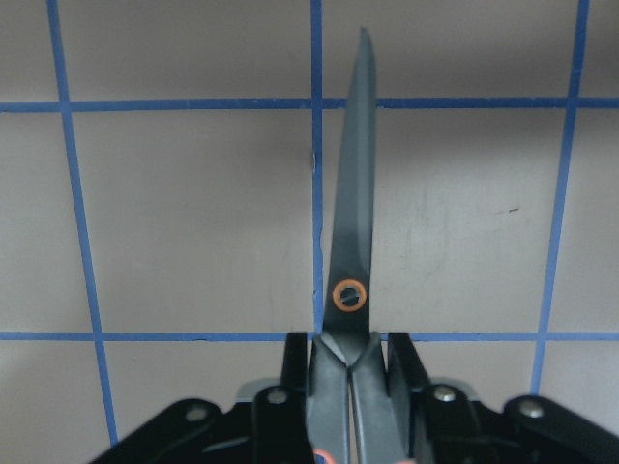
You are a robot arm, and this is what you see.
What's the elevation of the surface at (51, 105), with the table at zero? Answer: 0.0cm.
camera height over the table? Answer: 43.7cm.
